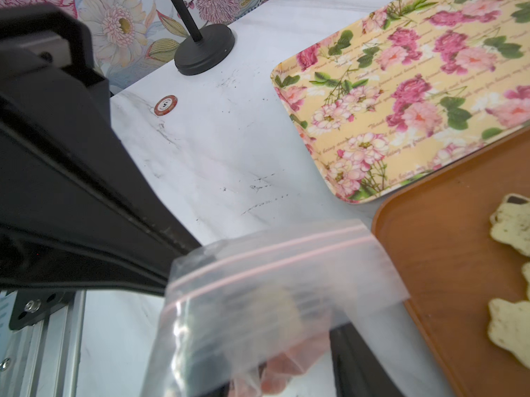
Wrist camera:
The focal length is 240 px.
the brown tray seen at <457, 246> along-axis offset from the gripper tips = 6.6 centimetres
fingertip move to the yellow floral tray seen at <455, 67> = Right by 16.7 centimetres, then up by 8.7 centimetres, then forward by 19.5 centimetres
the red chip offset from the fingertips along pointing direction = 32.6 centimetres
alignment offset from the gripper's centerline to the red chip = Left by 18.4 centimetres, then up by 3.8 centimetres
the brown tray seen at <457, 246> left/right of gripper = Right
